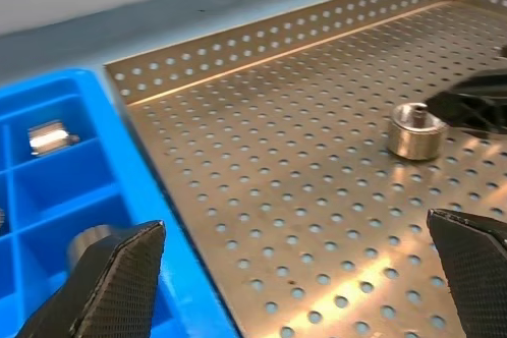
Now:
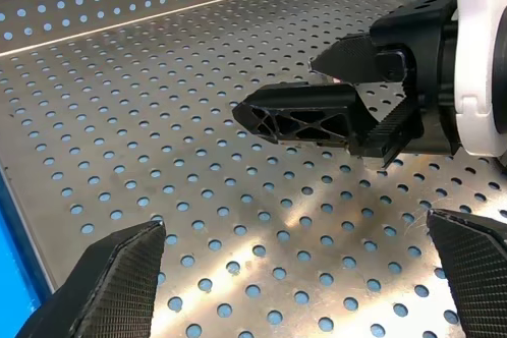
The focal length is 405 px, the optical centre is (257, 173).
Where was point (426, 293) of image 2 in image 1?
out of view
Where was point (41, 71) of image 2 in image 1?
[185, 112]
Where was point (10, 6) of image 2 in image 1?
[161, 56]
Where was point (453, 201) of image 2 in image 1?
out of view
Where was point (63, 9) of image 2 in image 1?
[203, 55]
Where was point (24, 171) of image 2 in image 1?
[181, 206]
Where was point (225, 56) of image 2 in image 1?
[353, 92]
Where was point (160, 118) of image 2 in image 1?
[296, 156]
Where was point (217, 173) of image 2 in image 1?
[358, 212]
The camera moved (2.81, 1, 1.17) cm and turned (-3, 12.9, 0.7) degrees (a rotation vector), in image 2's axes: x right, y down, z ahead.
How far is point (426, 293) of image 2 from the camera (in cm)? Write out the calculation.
In image 1: out of view, so can't triangulate
Depth by eye ≈ 18.5 cm
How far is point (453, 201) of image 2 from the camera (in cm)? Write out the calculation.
In image 1: out of view, so can't triangulate
Depth by eye ≈ 22.7 cm
